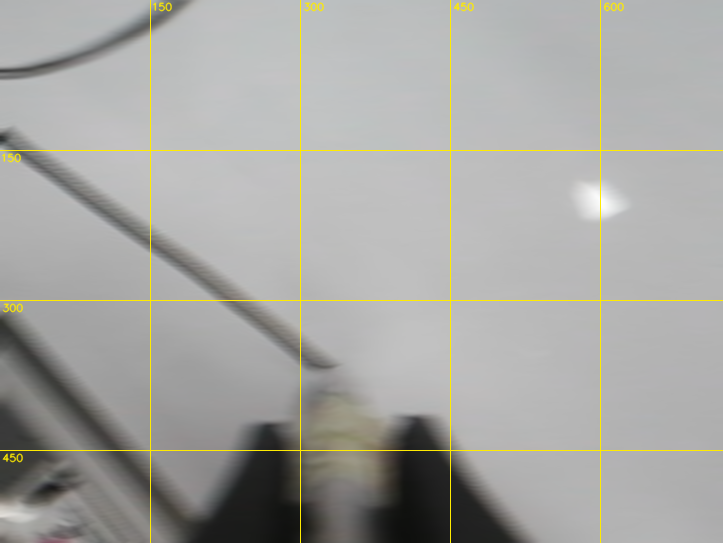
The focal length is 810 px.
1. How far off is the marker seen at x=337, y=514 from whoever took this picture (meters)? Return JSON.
{"result_m": 0.095}
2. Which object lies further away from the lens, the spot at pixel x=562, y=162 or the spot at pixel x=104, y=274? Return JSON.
{"result": "spot at pixel x=104, y=274"}
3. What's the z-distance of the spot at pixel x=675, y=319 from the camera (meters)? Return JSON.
{"result_m": 0.181}
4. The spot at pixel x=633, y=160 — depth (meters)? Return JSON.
{"result_m": 0.177}
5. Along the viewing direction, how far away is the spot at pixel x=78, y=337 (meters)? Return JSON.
{"result_m": 0.240}
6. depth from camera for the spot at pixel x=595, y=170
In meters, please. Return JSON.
{"result_m": 0.180}
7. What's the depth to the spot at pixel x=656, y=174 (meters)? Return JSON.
{"result_m": 0.176}
